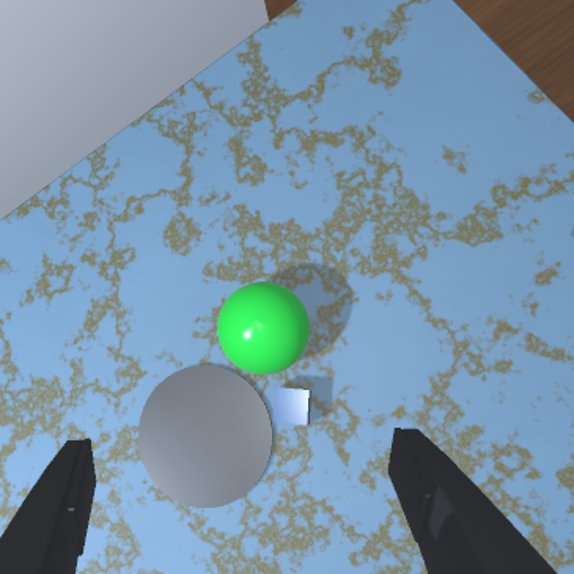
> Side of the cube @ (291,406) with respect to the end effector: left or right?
right
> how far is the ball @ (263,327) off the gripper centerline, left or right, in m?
0.026 to the right
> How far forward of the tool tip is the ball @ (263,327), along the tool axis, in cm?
16.7
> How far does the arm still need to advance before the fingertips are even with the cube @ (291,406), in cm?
16.5
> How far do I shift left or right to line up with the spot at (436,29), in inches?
6.1 to the right
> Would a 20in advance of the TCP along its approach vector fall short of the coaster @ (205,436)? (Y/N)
N
